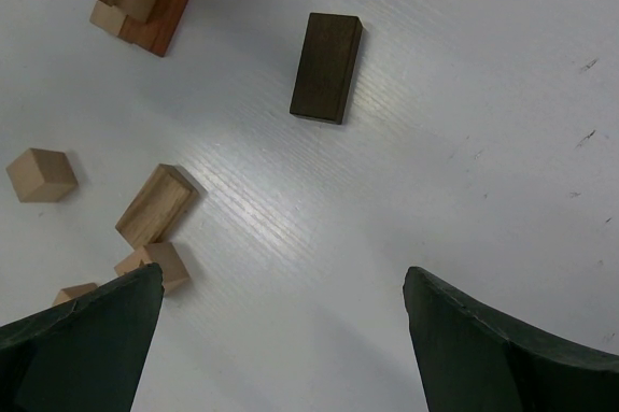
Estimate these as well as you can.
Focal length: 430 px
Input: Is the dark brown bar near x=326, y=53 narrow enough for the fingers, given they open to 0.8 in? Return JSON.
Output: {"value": false}
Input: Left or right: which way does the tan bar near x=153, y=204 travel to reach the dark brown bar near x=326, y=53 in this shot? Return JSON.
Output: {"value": "right"}
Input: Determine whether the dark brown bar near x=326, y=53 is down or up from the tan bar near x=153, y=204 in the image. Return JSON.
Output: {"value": "up"}
